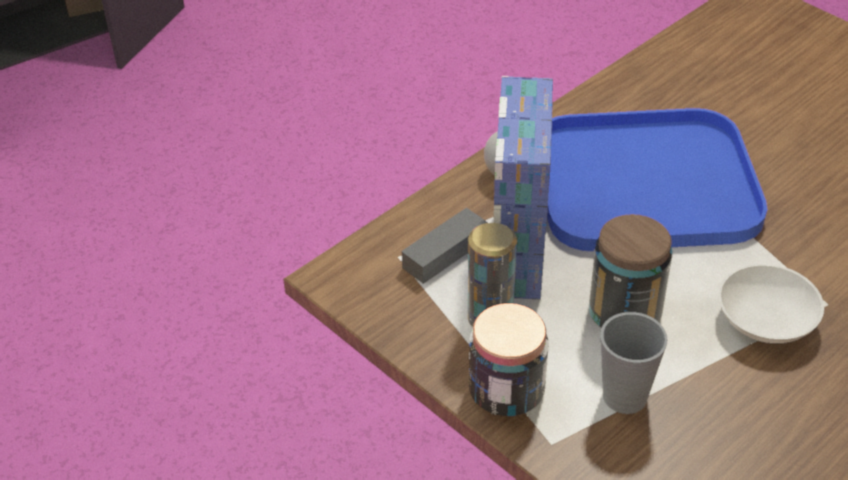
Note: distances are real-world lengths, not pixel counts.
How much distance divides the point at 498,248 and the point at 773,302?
35.4 cm

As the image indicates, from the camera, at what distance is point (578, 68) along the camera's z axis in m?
3.174

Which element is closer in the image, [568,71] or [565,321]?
[565,321]

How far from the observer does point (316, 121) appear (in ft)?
9.964

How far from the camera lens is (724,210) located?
1604 millimetres

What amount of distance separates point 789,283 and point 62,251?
1731 mm

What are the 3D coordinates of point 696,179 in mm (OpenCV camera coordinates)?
(354, -79, 1647)

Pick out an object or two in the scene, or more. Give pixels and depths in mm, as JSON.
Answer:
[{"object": "cup", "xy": [628, 375], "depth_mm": 1322}, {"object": "tray", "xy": [653, 176], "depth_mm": 1653}]

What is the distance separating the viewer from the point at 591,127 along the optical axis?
5.667ft

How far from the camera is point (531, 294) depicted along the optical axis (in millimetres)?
1496

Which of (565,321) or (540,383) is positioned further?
(565,321)

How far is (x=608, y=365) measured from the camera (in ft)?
4.367

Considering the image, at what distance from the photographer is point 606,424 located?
1.368 metres

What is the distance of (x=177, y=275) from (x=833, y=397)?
1.609 m

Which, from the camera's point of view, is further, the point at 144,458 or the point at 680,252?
the point at 144,458

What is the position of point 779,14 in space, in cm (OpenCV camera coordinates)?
(53.9, -34.2, 192.0)

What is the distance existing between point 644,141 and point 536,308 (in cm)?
34.3

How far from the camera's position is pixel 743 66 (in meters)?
1.827
